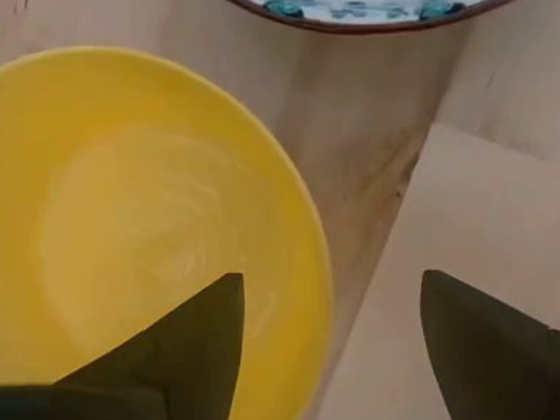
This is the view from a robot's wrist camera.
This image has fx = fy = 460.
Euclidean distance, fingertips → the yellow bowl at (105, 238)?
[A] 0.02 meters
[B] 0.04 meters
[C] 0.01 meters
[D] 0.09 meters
D
